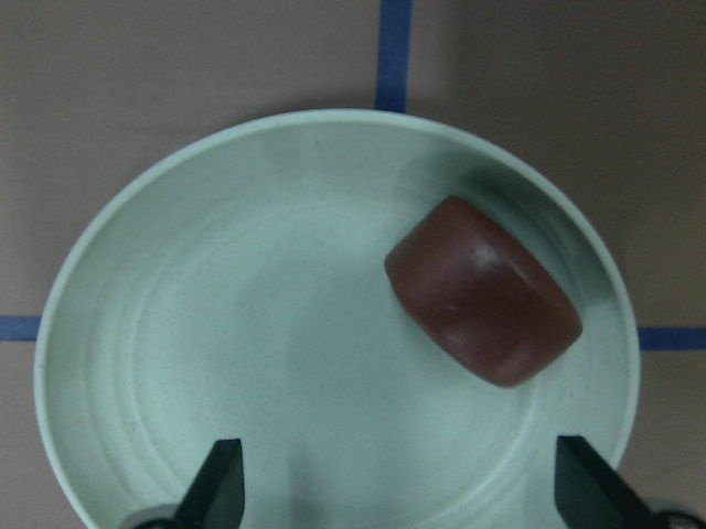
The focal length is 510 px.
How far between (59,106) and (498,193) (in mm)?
142

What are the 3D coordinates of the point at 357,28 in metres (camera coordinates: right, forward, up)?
(0.000, 0.158, 0.073)

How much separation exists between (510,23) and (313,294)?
109 millimetres

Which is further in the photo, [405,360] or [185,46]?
[405,360]

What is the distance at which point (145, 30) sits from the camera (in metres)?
0.156

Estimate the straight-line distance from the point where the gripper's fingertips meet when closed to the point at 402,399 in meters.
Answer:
0.036

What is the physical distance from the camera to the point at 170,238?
167 mm

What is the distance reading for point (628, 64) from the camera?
0.165 m

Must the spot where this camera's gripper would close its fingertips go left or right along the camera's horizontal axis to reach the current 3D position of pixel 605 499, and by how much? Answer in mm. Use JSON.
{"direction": "right", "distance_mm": 44}

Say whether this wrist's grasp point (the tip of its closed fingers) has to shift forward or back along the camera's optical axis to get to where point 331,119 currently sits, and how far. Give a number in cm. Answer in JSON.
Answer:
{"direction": "back", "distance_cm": 2.0}

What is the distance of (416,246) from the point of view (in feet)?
0.502

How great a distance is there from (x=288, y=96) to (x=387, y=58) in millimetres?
34

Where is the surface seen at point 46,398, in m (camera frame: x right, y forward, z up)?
(-0.100, 0.163, -0.043)

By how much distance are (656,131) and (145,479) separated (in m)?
0.222

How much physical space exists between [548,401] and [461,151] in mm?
105

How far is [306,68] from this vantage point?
0.161 m

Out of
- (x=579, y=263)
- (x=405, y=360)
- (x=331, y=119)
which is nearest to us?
(x=331, y=119)

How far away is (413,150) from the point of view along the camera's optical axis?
153 mm

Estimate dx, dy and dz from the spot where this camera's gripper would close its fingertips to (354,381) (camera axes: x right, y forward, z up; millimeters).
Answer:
(-13, 32, 14)

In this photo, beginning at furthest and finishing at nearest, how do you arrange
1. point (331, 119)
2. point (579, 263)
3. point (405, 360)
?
point (405, 360)
point (579, 263)
point (331, 119)

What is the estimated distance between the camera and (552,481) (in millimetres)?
195

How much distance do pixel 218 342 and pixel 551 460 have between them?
0.133 meters

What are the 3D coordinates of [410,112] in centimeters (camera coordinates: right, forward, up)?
(1.7, 16.7, 4.9)

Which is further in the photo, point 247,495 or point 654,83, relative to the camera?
point 247,495

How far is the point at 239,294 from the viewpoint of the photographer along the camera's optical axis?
0.589ft

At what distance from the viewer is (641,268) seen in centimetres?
18.7
